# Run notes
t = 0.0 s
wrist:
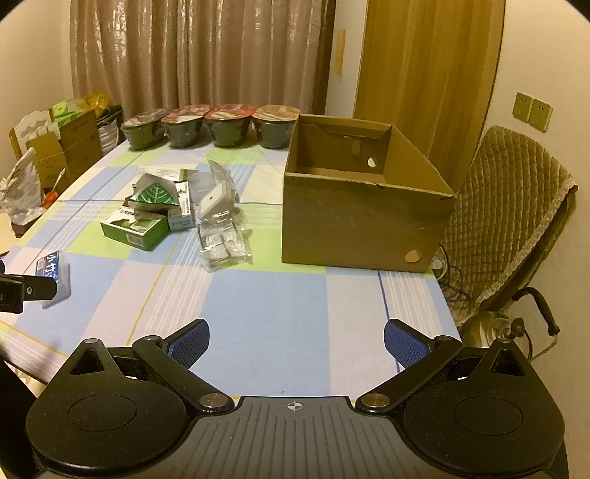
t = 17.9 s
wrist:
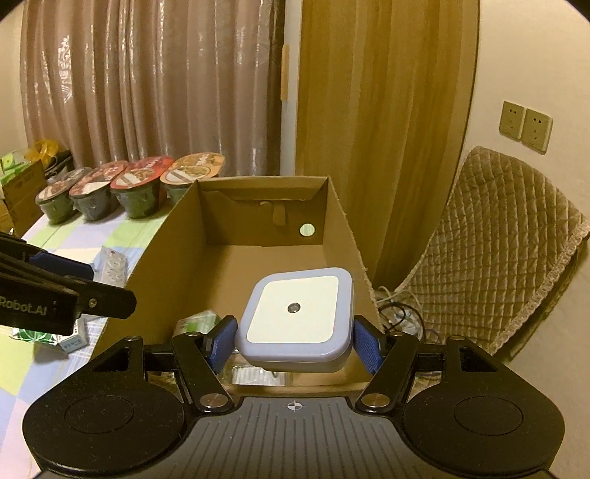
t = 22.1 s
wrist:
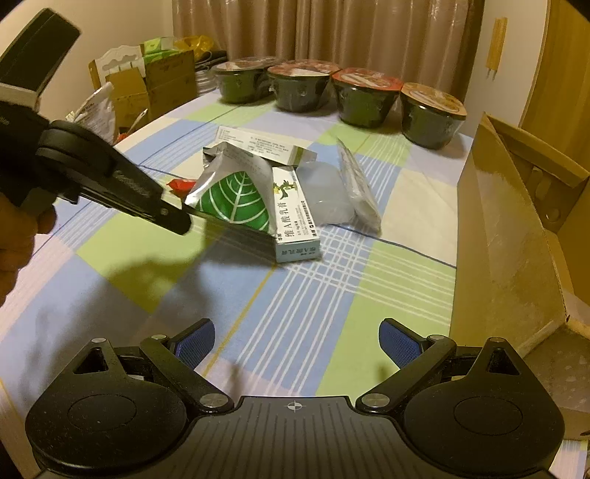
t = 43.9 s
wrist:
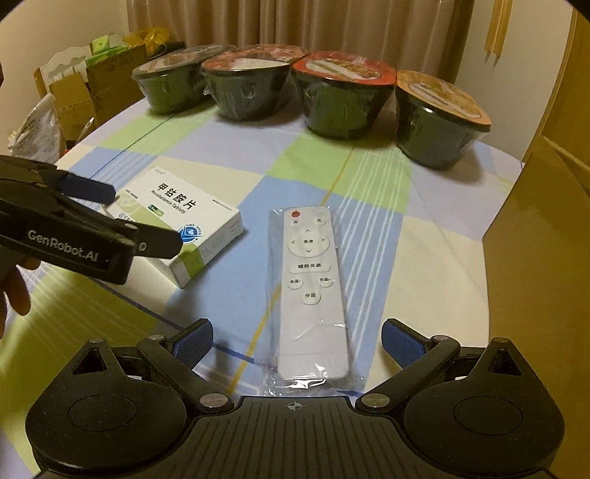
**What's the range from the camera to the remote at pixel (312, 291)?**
~174 mm

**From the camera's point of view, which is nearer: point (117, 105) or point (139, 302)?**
Point (139, 302)

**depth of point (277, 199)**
~255 mm

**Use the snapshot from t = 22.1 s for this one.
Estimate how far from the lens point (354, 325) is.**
~211 mm

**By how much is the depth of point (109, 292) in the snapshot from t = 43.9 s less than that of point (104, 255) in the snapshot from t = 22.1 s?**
62 mm

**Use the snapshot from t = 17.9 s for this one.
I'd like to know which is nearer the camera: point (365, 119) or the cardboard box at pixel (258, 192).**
The cardboard box at pixel (258, 192)

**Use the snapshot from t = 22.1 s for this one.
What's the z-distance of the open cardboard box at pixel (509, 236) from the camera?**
~140 mm

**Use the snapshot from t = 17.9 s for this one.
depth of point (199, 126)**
~1372 mm

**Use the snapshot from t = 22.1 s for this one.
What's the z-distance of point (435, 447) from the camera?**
~39 mm

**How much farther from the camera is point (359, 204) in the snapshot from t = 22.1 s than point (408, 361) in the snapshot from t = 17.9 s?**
190 mm

